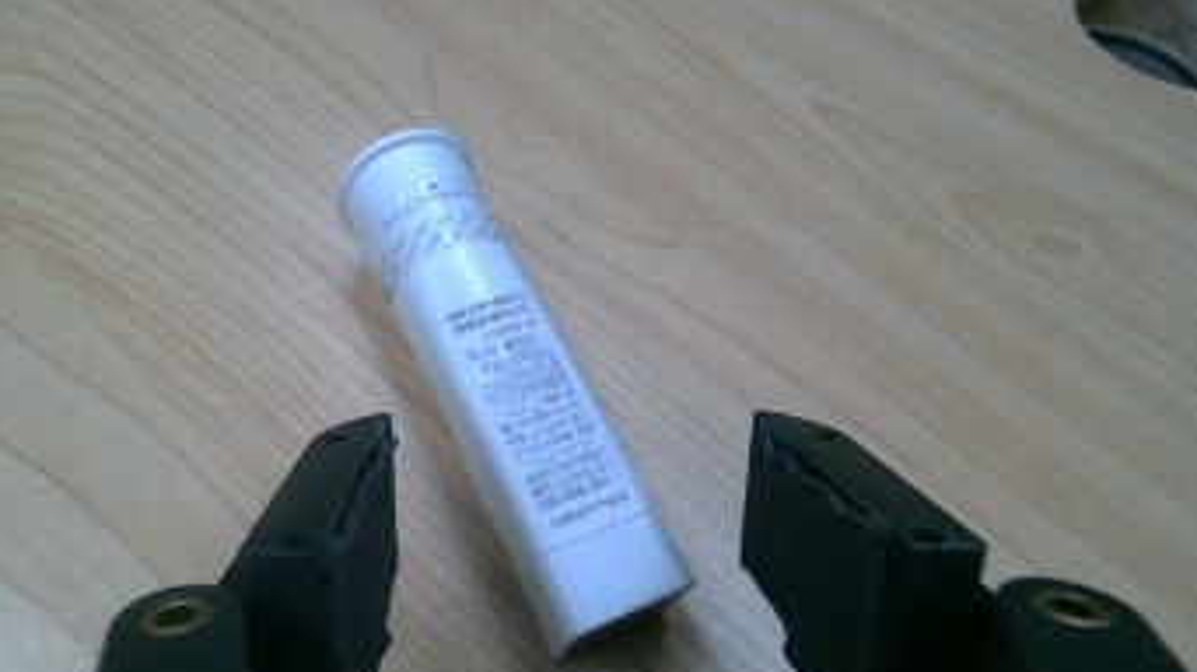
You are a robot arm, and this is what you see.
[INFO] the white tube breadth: 2 centimeters
